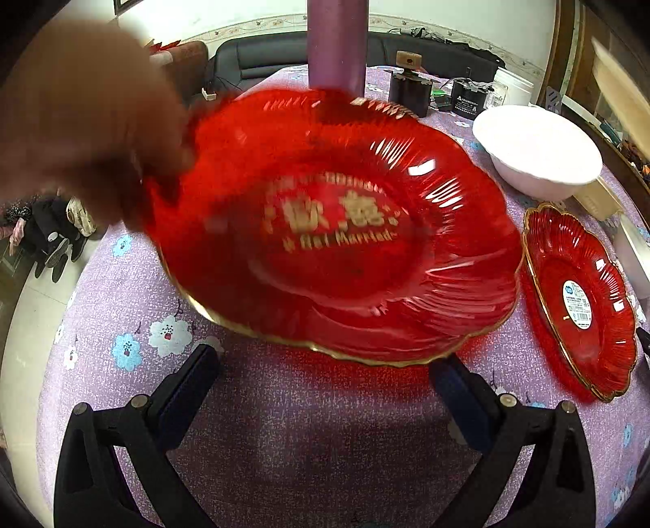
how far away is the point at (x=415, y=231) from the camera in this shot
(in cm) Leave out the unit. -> 14.9
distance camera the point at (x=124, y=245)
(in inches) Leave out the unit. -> 5.6
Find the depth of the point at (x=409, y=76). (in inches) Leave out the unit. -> 9.4
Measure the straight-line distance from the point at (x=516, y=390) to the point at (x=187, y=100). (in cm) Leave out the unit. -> 164.9
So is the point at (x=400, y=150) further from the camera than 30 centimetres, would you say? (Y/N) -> N.
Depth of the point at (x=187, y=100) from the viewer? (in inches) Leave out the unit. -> 39.8
